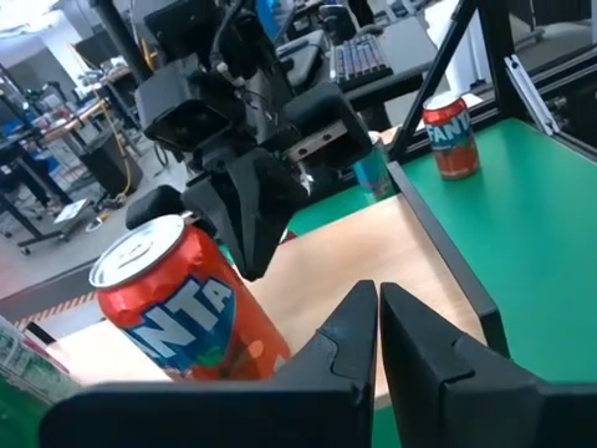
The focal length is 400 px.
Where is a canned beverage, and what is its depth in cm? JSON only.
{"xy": [175, 298], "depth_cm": 17.9}
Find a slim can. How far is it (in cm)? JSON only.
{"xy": [445, 116], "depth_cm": 57.8}
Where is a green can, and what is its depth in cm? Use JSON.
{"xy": [1, 385], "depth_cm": 22.2}
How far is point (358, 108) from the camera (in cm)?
100.7
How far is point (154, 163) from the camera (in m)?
4.421
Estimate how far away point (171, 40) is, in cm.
27.4
